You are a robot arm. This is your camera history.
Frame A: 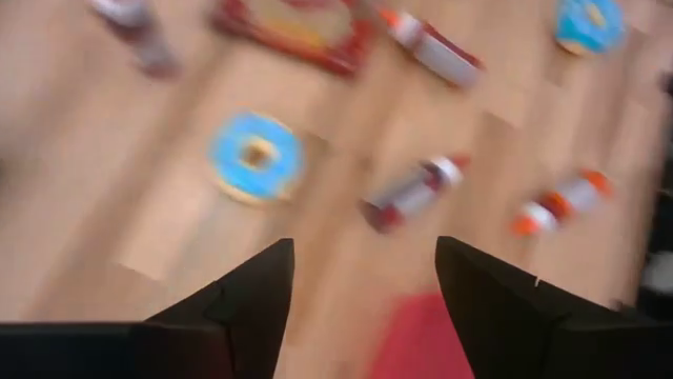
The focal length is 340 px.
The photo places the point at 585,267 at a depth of 37.4 centimeters.
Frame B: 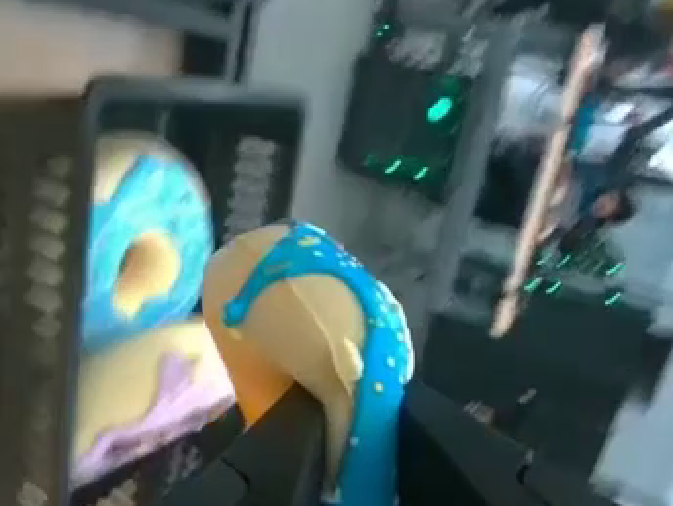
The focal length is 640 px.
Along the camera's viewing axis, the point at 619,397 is 338.5 centimeters out.
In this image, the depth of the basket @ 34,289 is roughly 16.6 centimeters.
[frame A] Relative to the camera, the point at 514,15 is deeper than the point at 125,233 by 11.5 centimeters.
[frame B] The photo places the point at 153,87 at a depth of 15.4 centimeters.
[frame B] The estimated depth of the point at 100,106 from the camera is 14.2 centimeters.
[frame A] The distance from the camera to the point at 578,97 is 41.0 centimeters.
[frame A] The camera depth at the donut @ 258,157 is 30.0 centimeters.
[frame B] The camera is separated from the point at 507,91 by 259.8 centimeters.
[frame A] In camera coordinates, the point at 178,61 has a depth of 32.9 centimeters.
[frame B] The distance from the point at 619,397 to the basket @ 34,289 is 366.1 centimeters.
